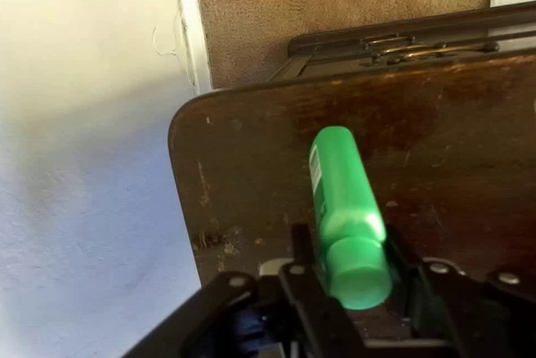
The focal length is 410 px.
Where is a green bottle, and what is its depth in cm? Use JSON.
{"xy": [345, 188], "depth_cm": 16.6}
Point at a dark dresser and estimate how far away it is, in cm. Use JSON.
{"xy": [498, 138], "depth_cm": 20.5}
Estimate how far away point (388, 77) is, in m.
0.20
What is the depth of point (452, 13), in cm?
80.1
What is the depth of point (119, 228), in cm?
60.5
